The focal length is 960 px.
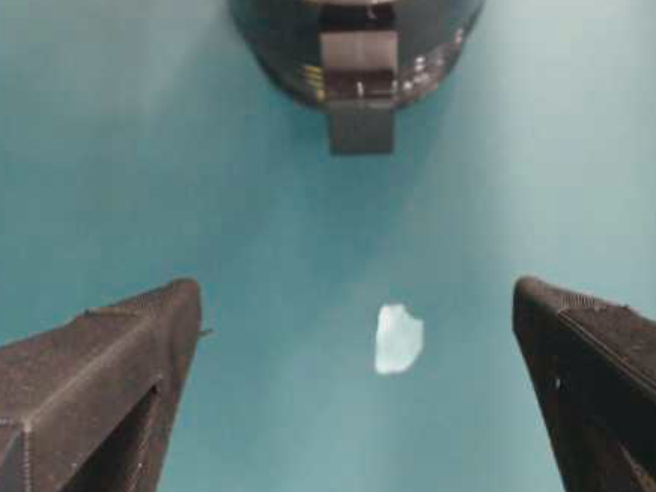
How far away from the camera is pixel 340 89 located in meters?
0.208

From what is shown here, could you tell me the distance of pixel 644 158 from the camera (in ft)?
0.859

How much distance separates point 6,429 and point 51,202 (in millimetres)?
180

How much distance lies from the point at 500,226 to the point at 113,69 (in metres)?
0.119

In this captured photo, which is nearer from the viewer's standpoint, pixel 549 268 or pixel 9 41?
pixel 549 268

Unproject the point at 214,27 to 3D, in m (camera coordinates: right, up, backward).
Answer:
(-0.033, 0.064, -0.281)

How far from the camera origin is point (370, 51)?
206mm

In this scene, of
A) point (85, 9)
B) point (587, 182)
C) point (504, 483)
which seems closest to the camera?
point (504, 483)

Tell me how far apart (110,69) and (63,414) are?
7.54 inches

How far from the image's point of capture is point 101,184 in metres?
0.267

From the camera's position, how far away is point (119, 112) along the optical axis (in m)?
0.274

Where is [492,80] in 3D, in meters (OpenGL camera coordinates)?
(0.047, 0.047, -0.271)

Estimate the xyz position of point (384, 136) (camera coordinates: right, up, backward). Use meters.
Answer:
(0.014, 0.027, -0.232)

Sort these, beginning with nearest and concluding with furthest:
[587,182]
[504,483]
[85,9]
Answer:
1. [504,483]
2. [587,182]
3. [85,9]

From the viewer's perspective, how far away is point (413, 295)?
25.3 centimetres

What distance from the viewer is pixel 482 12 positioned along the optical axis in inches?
10.95

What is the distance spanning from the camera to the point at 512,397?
24.3cm

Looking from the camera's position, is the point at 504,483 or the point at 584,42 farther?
the point at 584,42

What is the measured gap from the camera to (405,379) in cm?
24.6

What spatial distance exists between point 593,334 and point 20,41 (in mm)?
212

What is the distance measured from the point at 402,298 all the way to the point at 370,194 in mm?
31

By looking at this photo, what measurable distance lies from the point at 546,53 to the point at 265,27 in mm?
88
